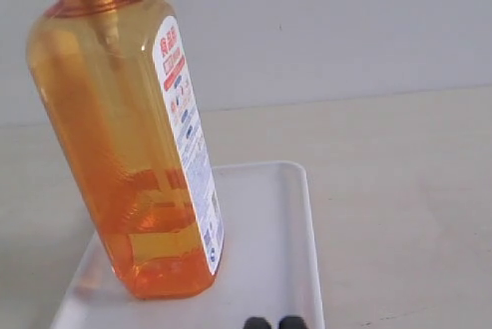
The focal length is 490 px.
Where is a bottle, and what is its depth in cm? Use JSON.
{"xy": [108, 64], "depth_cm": 27.6}
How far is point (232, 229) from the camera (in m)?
0.443
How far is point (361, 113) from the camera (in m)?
0.609
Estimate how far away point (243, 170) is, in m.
0.520
